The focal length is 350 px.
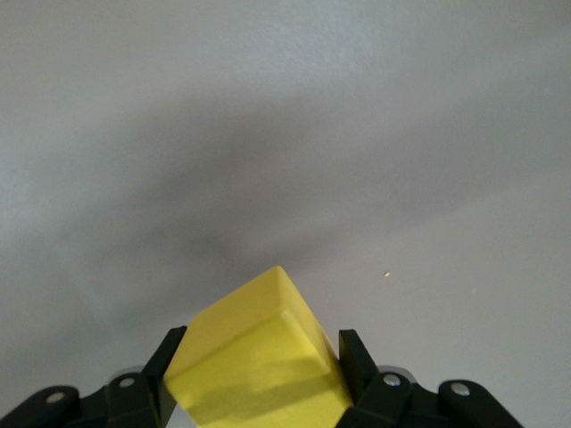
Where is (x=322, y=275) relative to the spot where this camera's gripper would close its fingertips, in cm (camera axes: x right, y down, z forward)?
(4.0, -0.9, 12.5)

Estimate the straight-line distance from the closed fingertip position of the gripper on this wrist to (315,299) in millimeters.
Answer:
136

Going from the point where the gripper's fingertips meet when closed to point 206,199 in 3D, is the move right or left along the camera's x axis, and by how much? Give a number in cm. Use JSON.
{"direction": "left", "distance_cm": 5.0}

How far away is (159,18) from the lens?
219mm

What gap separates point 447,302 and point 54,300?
1.094 feet

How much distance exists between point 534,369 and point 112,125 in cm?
43.3

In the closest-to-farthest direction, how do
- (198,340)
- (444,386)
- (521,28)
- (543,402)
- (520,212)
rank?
(444,386) → (198,340) → (521,28) → (520,212) → (543,402)

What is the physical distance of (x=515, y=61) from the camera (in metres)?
0.240

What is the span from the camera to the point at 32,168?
0.245 meters

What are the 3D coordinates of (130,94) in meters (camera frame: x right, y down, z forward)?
(-0.107, -0.082, 0.233)

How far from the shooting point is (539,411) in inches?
13.91

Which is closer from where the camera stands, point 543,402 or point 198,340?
point 198,340

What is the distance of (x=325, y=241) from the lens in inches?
10.95

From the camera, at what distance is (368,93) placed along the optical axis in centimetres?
24.2

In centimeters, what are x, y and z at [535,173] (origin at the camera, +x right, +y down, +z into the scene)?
(19.5, -3.3, 26.8)

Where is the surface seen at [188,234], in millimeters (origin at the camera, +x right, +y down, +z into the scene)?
(-77, 15, 269)

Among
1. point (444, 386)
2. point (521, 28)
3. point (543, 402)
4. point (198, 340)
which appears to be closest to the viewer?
point (444, 386)

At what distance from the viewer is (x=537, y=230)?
0.935 feet

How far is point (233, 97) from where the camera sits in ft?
0.781

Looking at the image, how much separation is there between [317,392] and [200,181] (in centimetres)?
17.8

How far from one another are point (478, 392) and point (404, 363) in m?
0.244

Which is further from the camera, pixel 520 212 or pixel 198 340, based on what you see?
pixel 520 212

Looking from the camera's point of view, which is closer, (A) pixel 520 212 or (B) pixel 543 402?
(A) pixel 520 212

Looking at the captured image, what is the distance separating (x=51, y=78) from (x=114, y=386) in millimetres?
213

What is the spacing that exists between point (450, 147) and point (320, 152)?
0.322ft

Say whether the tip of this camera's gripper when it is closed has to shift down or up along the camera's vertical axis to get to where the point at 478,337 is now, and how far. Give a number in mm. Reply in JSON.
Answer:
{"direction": "down", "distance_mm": 54}

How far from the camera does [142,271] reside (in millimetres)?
276
